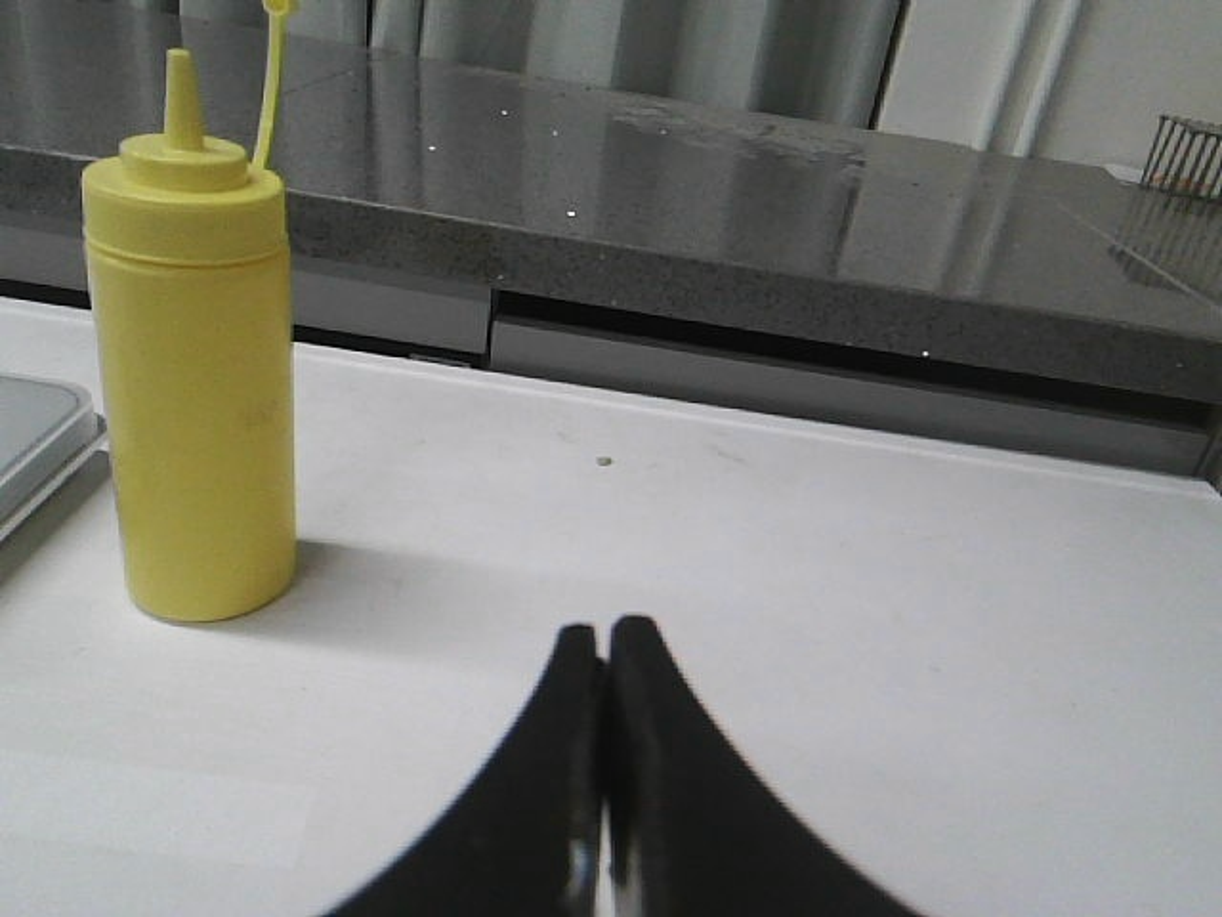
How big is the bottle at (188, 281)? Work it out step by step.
True size ≈ 19.8 cm
Edge pixels: (173, 50), (211, 620)
Size in the image = √((211 - 173)² + (620 - 50)²) = 571 px
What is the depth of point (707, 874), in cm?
6.5
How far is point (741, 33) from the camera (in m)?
1.081
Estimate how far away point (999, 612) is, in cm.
44.2
